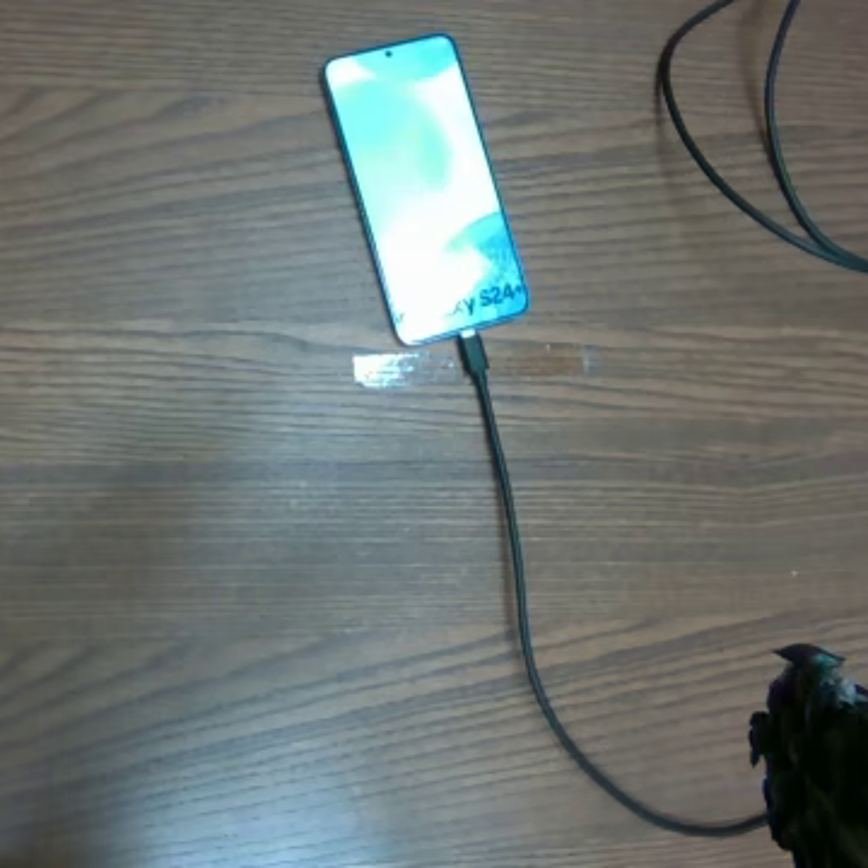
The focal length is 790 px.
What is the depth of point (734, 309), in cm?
44.6
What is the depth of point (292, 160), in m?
0.413
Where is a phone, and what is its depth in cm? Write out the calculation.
Pixel: (403, 116)
Edge pixels: (361, 207), (490, 169)
Apparent size = √((490 - 361)² + (207 - 169)²) = 134 px
Physical size ≈ 7.3 cm
Depth = focal length · physical size / apparent size = 790 · 7.3 / 134 = 43.0 cm
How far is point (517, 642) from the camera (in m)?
0.423
